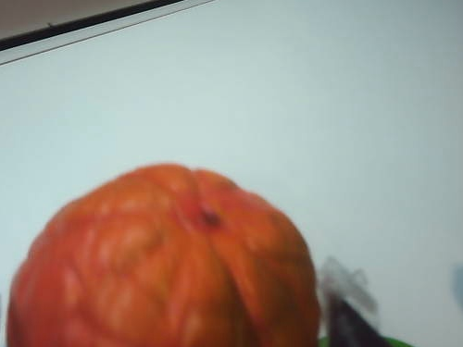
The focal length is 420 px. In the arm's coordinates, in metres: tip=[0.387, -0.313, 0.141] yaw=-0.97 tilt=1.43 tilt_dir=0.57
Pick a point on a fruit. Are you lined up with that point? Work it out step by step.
Fruit: pixel (173, 266)
Spot straight below the gripper: (157, 310)
Gap right in the picture ≈ 0.000 m
Gap up in the picture ≈ -0.006 m (measured in the arm's xy plane; from this camera angle, the point appears above the landing spot)
Picture right, in the arm's axes = (cos(yaw), sin(yaw)) = (cos(-0.97), sin(-0.97)) = (0.565, -0.825)
Picture up, in the arm's axes = (-sin(yaw), cos(yaw)) = (0.825, 0.565)
Move = gap right × picture right + gap up × picture up = 0.000 × (0.565, -0.825) + (-0.006) × (0.825, 0.565) = (-0.005, -0.003) m
New position = tip + move = (0.387, -0.313) + (-0.005, -0.003) = (0.382, -0.316) m
Length of the move = √((-0.005)² + (-0.003)²) = 0.006 m
Lined up (within 0.02 m)? 0.006 < 0.02, so yes
